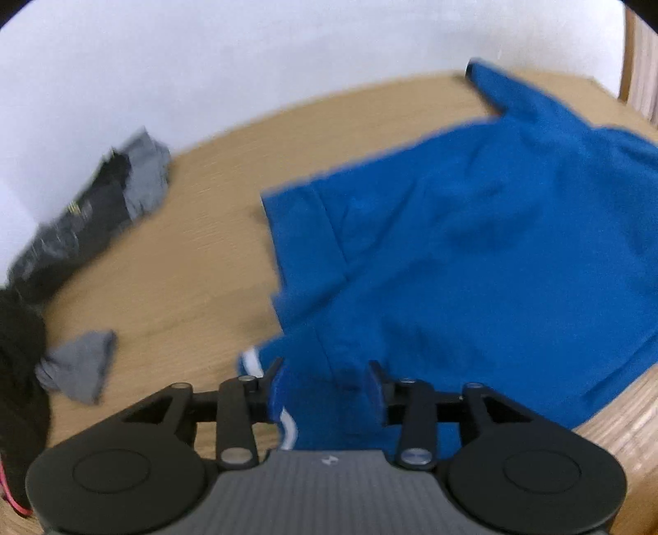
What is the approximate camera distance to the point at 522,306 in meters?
0.208

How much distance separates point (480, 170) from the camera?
0.293 m

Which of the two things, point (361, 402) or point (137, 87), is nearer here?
point (361, 402)

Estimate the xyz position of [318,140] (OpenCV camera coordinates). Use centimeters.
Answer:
(-1.3, -22.5, 43.8)

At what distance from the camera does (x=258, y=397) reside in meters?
0.097

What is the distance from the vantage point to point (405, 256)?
252 millimetres

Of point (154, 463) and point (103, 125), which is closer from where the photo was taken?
point (154, 463)

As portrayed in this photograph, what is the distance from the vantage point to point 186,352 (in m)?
0.264

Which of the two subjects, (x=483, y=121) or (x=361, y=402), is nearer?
(x=361, y=402)

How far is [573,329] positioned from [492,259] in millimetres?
94

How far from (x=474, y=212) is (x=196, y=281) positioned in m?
0.293

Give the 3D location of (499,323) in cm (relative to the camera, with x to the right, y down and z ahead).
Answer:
(13.0, 2.7, 20.6)

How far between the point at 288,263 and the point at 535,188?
27.5 centimetres

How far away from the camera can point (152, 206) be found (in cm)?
43.8

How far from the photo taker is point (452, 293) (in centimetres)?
22.9

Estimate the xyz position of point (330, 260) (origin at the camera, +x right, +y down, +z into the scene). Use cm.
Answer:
(0.2, -2.4, 27.6)

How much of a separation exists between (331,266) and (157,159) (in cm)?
47.8

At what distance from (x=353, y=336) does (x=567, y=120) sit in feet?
1.585

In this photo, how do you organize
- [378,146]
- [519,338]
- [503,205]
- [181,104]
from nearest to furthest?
[519,338] → [503,205] → [378,146] → [181,104]

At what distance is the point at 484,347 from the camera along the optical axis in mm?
199

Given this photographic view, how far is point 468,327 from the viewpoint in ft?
0.688

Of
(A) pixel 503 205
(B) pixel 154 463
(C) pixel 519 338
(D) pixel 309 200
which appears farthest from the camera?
(D) pixel 309 200

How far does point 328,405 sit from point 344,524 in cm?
16.7
